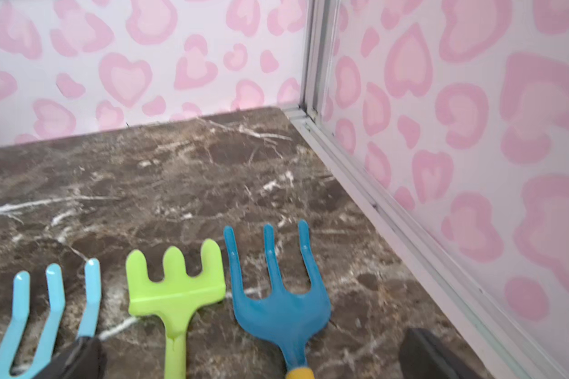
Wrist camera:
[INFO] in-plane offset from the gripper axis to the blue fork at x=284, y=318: right by 2.3cm, down by 8.9cm
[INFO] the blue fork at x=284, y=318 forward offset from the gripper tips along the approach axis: 9.0cm
